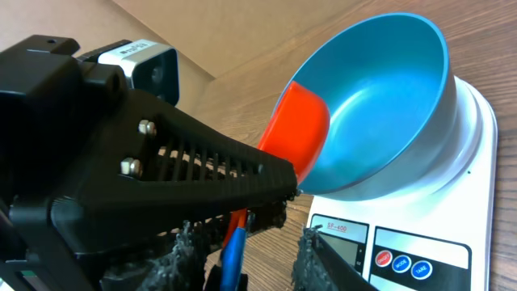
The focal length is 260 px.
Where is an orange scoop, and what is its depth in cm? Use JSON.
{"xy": [296, 129], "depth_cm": 11.7}
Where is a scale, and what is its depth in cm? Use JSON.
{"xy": [409, 235], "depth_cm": 20.0}
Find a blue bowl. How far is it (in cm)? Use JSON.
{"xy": [376, 72], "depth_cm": 26.1}
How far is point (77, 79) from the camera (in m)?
0.088
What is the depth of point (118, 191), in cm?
7.2
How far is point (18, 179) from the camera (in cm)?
6.9
